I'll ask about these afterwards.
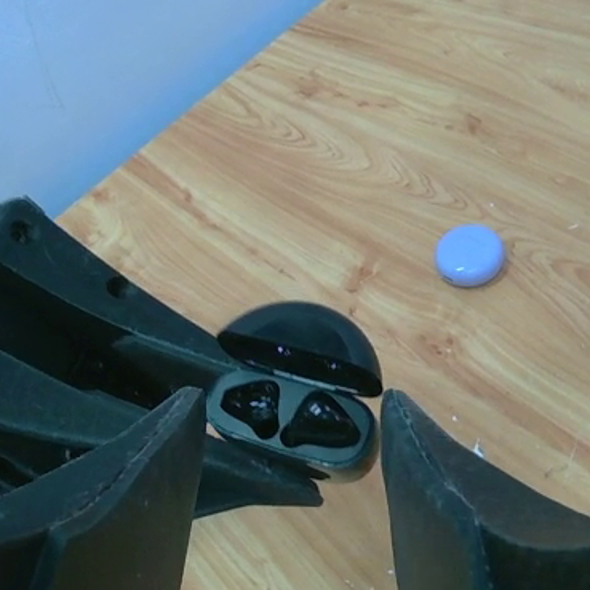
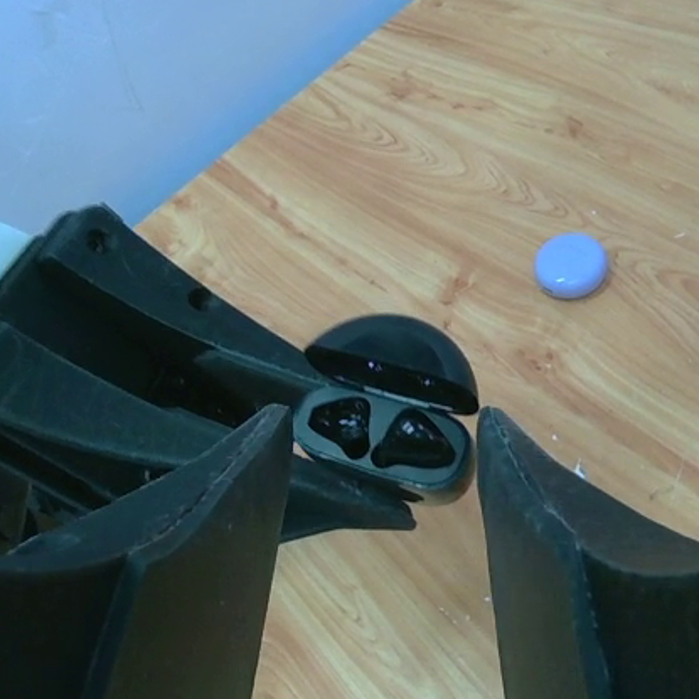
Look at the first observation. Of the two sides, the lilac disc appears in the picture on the right.
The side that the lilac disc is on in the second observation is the right.
